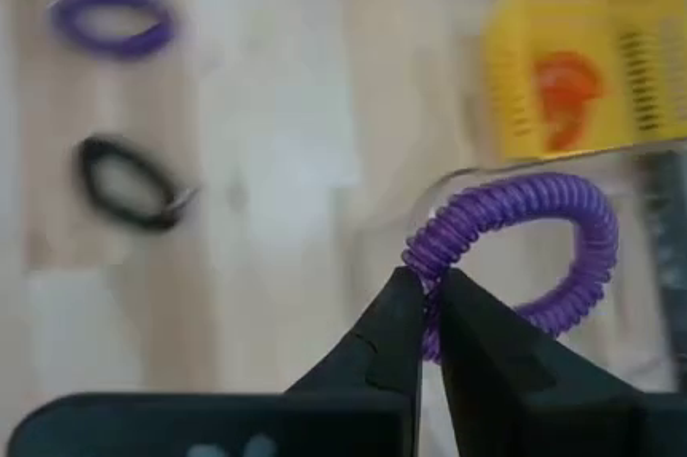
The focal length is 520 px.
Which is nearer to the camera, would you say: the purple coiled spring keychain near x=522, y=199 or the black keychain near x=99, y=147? the purple coiled spring keychain
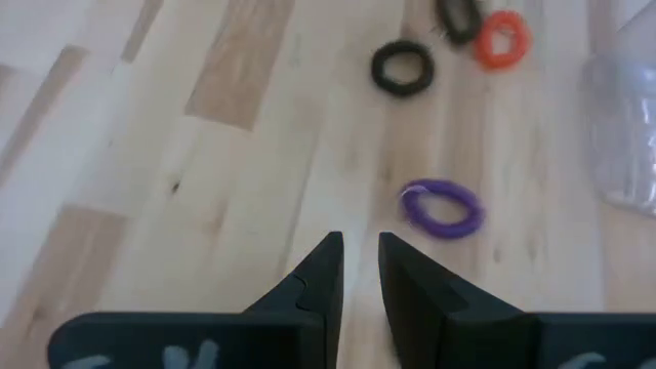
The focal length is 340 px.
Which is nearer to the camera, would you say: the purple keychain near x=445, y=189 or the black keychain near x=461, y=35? the purple keychain
